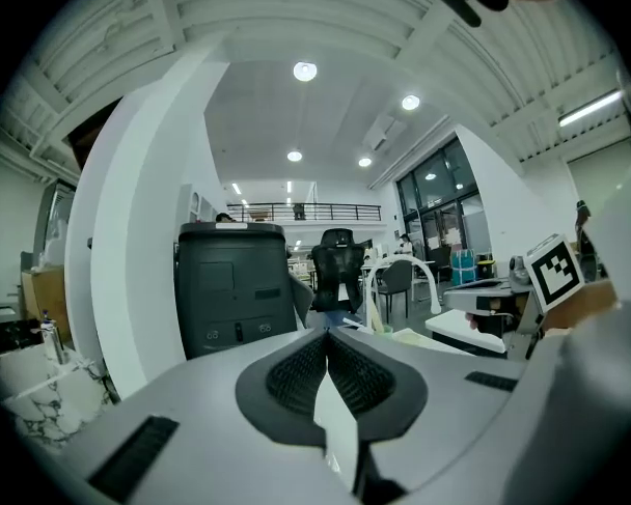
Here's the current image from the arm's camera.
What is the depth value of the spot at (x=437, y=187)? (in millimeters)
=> 4195 mm or so.
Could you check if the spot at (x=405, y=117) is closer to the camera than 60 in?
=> No.
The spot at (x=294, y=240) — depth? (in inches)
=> Close to 243.1 in.
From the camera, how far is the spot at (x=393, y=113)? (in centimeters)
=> It's 351.6 cm away.
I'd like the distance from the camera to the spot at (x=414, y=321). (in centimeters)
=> The depth is 172.1 cm.
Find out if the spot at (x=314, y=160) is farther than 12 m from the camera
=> No.
